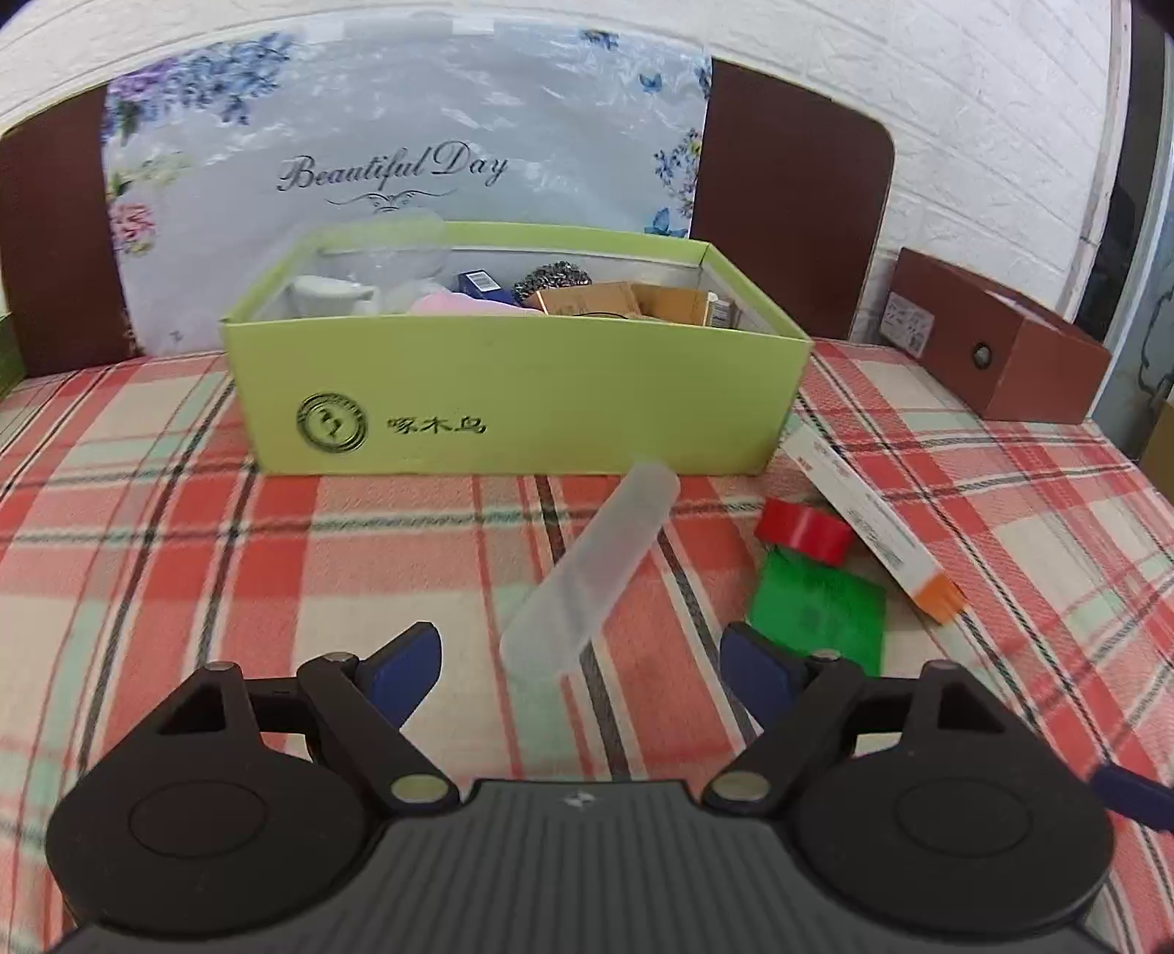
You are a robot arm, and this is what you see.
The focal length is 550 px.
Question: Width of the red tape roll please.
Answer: Edge to edge, the red tape roll spans 0.8 inches.

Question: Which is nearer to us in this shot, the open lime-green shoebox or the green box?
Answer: Between the open lime-green shoebox and the green box, the one more in the foreground is the green box.

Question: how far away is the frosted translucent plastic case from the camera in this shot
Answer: Along the camera's viewing axis, the frosted translucent plastic case is 8.6 inches out.

